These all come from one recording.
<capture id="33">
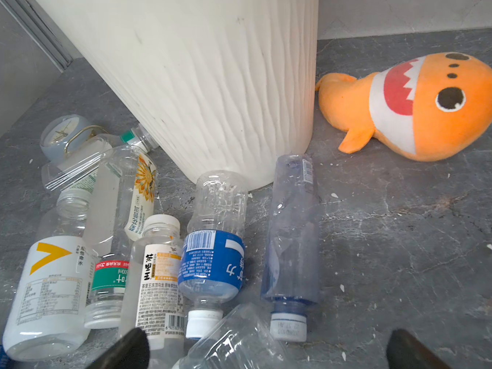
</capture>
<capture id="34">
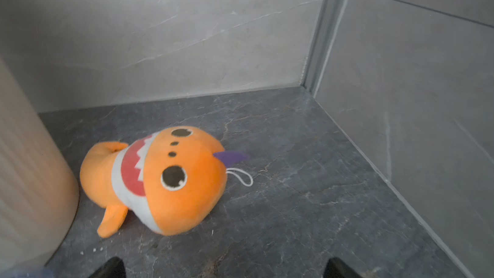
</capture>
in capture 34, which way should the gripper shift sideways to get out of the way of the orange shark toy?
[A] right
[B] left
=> [A] right
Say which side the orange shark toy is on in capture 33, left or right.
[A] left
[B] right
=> [B] right
